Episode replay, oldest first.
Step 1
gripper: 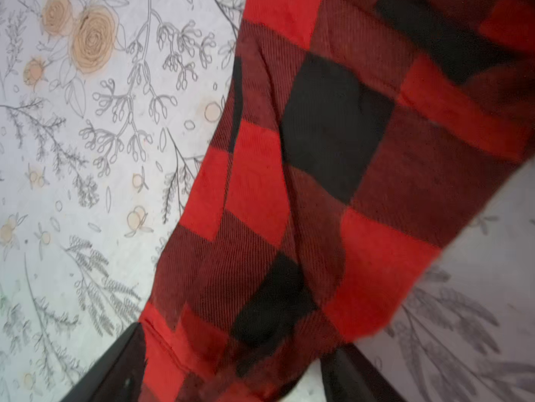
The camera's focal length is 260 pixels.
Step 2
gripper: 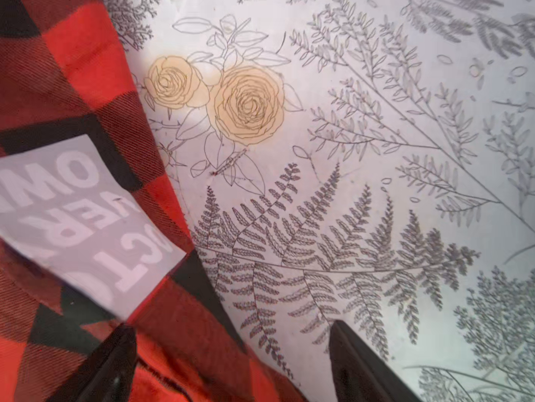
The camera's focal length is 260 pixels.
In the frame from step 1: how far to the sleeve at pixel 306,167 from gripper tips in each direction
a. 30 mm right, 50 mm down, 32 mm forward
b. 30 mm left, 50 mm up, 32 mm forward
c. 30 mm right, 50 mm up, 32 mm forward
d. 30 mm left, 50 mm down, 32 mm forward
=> c
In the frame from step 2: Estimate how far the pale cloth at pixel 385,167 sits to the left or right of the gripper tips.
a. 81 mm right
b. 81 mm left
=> a
